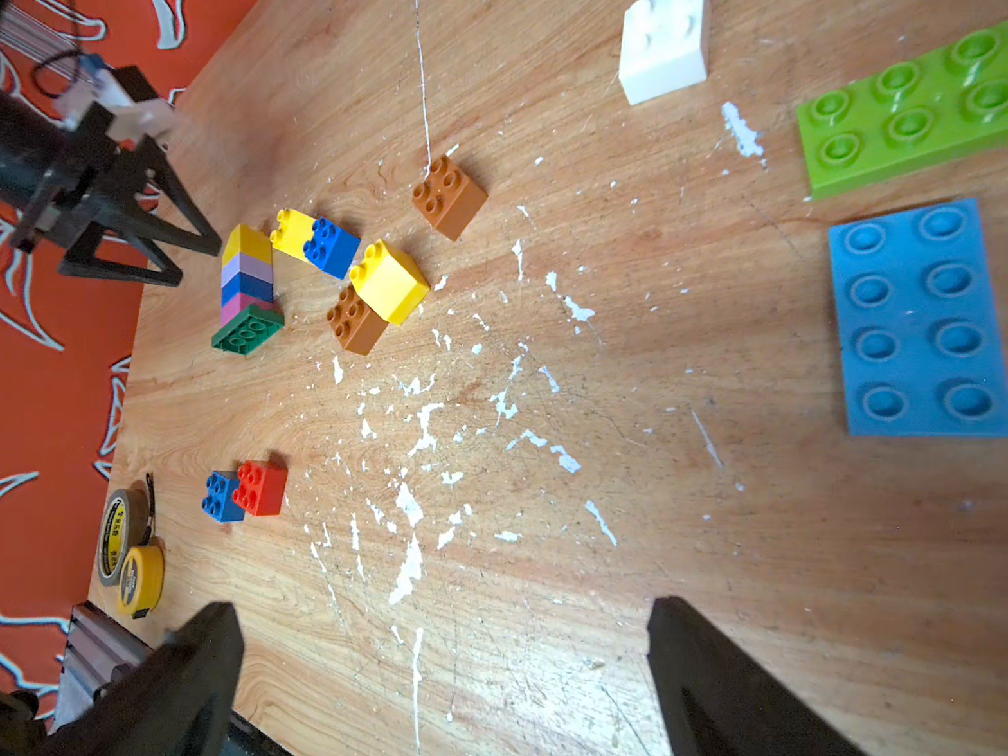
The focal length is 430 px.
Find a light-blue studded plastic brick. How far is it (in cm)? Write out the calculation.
Location: (926, 384)
Opposite edges: (898, 213), (933, 435)
Apparent span = √((933 − 898)² + (435 − 213)²) = 225 px
Real span ≈ 6.4 cm
Depth = focal length × real span / apparent span = 430 × 6.4 / 225 = 12.2 cm
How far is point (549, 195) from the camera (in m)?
0.226
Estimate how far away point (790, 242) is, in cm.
15.8
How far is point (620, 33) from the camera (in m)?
0.218
